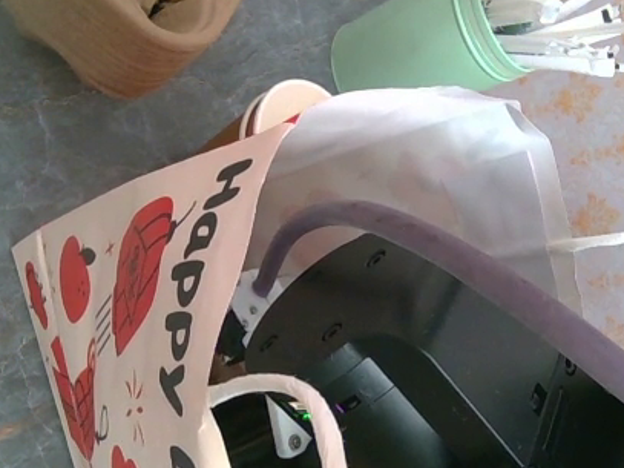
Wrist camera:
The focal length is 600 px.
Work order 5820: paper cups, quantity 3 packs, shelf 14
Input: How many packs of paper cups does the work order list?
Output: 3 packs
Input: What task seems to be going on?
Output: The gripper seems to be reaching into the open bag, perhaps to put something in or take something out.
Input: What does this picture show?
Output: A sideways view of an open paper bag printed with red drawings and black lettering, with black gripper hardware reaching over it and cups and a wooden object on a grey surface nearby.
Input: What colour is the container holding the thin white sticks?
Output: Mint green
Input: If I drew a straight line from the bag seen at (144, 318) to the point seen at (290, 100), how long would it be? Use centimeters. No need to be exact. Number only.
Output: 23
